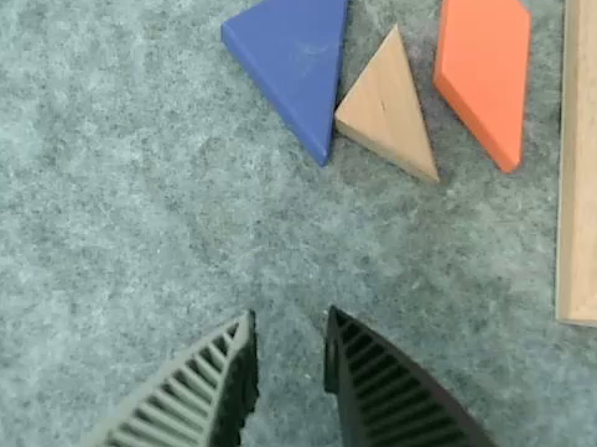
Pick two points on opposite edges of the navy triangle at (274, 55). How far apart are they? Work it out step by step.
Actual span ≈ 3.2 cm
Edge pixels: (228, 50), (340, 64)
Apparent span = √((340 - 228)² + (64 - 50)²) = 113 px
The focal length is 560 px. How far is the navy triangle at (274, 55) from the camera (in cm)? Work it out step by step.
Depth = focal length · actual span / apparent span = 560 · 3.2 / 113 = 15.9 cm
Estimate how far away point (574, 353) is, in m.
0.151
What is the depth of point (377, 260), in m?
0.155
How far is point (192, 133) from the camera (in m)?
0.162
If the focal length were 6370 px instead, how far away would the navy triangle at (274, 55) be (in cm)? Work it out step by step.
Depth = focal length · actual span / apparent span = 6370 · 3.2 / 113 = 180.4 cm
